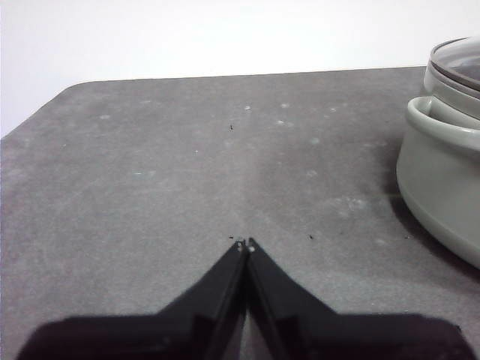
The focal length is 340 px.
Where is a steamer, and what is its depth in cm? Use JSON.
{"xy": [442, 181], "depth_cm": 24.8}
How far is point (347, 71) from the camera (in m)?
0.74
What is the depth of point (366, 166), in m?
0.40
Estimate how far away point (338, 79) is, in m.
0.69
